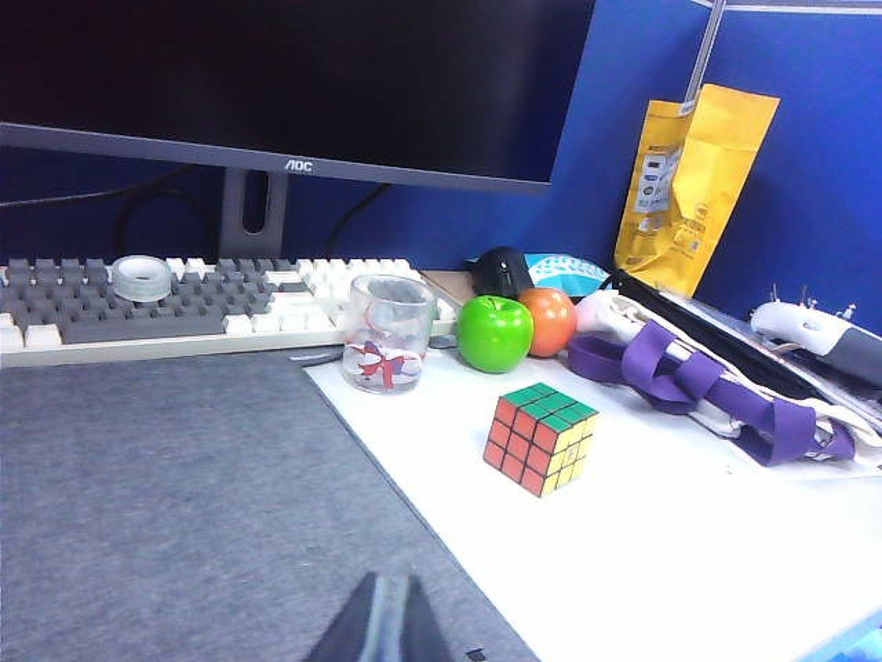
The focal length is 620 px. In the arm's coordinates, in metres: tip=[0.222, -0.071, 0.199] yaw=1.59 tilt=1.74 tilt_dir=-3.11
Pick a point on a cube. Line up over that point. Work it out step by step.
Cube: at (539, 439)
Going straight down, the gripper lands: below the picture
Offset right in the picture ≈ 0.090 m
Offset up in the picture ≈ 0.319 m
Picture right, in the arm's axes = (cos(yaw), sin(yaw)) = (cos(1.59), sin(1.59)) = (-0.019, 1.000)
Picture up, in the arm's axes = (-sin(yaw), cos(yaw)) = (-1.000, -0.019)
Move = offset right * picture right + offset up * picture up = 0.090 * (-0.019, 1.000) + 0.319 * (-1.000, -0.019) = (-0.321, 0.084) m
New position = tip + move = (0.222, -0.071) + (-0.321, 0.084) = (-0.099, 0.013) m
Length of the move = sqrt((-0.321)^2 + 0.084^2) = 0.332 m
Lined up before the move (within 0.02 m)? 0.332 >= 0.02, so no
